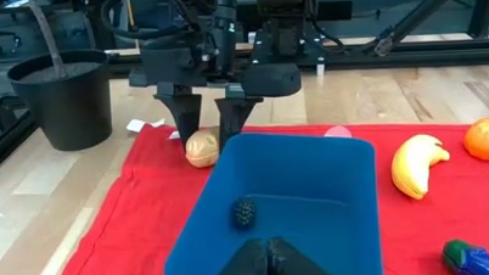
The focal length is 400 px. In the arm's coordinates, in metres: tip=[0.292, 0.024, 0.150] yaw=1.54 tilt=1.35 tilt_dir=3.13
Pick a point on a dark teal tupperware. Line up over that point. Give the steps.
Dark teal tupperware: at (304, 213)
Spot straight below the gripper: below the picture
Offset right in the picture ≈ 0.048 m
Offset up in the picture ≈ 0.213 m
Picture right, in the arm's axes = (cos(yaw), sin(yaw)) = (cos(1.54), sin(1.54)) = (0.031, 1.000)
Picture up, in the arm's axes = (-sin(yaw), cos(yaw)) = (-1.000, 0.031)
Move = offset right · picture right + offset up · picture up = 0.048 · (0.031, 1.000) + 0.213 · (-1.000, 0.031) = (-0.212, 0.055) m
New position = tip + move = (0.292, 0.024) + (-0.212, 0.055) = (0.080, 0.079) m
Length of the move = √((-0.212)² + 0.055²) = 0.219 m
Lined up before the move (within 0.02 m)? 0.219 ≥ 0.02, so no
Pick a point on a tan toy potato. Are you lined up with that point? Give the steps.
Tan toy potato: at (200, 149)
Spot straight below the gripper: below the picture
Offset right in the picture ≈ -0.051 m
Offset up in the picture ≈ 0.298 m
Picture right, in the arm's axes = (cos(yaw), sin(yaw)) = (cos(1.54), sin(1.54)) = (0.031, 1.000)
Picture up, in the arm's axes = (-sin(yaw), cos(yaw)) = (-1.000, 0.031)
Move = offset right · picture right + offset up · picture up = -0.051 · (0.031, 1.000) + 0.298 · (-1.000, 0.031) = (-0.300, -0.042) m
New position = tip + move = (0.292, 0.024) + (-0.300, -0.042) = (-0.008, -0.018) m
Length of the move = √((-0.300)² + (-0.042)²) = 0.303 m
Lined up (within 0.02 m)? 0.303 ≥ 0.02, so no
